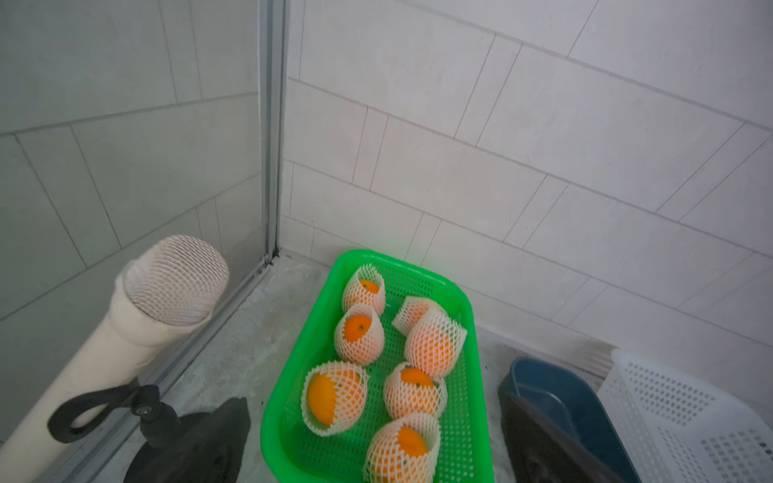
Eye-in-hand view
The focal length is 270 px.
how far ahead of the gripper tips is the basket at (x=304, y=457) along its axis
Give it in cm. 13.3 centimetres more.
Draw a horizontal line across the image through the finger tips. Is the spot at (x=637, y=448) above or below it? In the image, the spot at (x=637, y=448) is below the finger tips.
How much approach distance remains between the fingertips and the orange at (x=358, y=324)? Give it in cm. The orange at (x=358, y=324) is 26.1 centimetres ahead.
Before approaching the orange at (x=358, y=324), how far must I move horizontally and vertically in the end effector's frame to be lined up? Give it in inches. It's 1.2 inches to the left and 7.7 inches down in the gripper's frame.
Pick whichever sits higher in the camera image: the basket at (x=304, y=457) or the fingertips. The fingertips are higher in the camera image.
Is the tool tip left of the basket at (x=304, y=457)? Nope.
